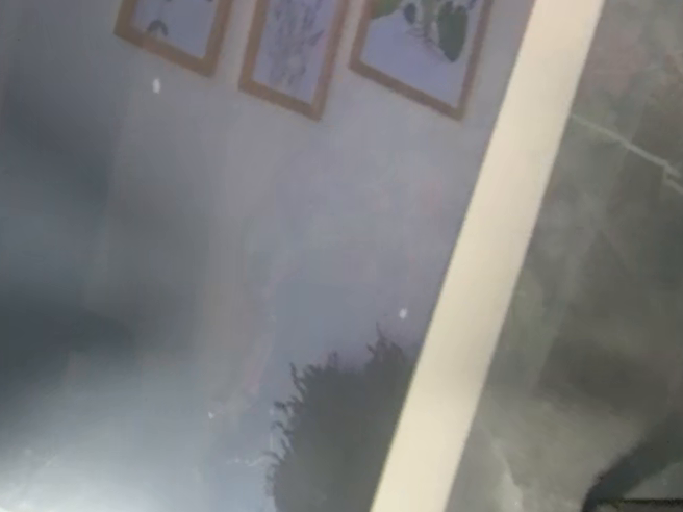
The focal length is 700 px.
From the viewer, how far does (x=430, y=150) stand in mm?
162

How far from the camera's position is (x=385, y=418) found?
0.544 ft

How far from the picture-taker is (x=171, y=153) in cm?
11.6

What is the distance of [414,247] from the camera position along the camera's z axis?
163mm

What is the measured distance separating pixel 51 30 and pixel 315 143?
0.057 m

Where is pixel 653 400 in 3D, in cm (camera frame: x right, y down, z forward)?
(8.5, 3.8, 25.2)

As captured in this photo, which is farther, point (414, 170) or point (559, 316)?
point (559, 316)

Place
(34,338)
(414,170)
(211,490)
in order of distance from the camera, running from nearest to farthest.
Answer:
1. (34,338)
2. (211,490)
3. (414,170)

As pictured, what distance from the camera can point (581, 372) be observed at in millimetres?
222

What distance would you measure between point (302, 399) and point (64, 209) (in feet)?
0.213

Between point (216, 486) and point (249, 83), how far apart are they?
2.79 inches

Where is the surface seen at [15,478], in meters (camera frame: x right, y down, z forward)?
(-0.052, 0.034, 0.105)

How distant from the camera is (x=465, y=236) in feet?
0.577

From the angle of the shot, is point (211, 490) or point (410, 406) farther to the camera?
point (410, 406)

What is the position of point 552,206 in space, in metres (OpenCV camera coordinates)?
(0.048, -0.013, 0.200)

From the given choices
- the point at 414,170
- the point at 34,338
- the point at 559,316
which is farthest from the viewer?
the point at 559,316

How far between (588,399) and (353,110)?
120 mm

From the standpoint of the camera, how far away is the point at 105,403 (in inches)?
4.52

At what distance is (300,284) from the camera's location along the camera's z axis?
142mm

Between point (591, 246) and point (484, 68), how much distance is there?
0.066 metres

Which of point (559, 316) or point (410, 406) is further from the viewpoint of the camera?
point (559, 316)

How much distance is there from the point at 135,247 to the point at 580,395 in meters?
0.148

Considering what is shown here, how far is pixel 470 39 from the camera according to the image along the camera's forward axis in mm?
165
